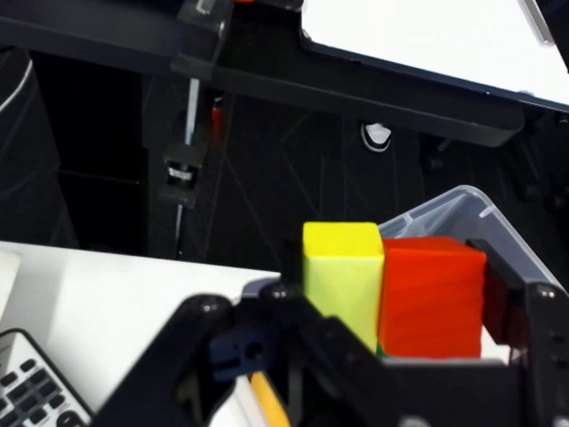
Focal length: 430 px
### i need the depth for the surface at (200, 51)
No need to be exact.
21 cm

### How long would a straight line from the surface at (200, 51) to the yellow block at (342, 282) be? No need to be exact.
13 cm

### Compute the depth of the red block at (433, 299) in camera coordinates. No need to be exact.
14 cm

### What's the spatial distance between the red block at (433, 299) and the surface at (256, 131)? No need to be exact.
118 cm

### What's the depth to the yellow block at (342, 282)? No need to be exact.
14 cm

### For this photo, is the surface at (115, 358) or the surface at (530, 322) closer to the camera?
The surface at (530, 322)

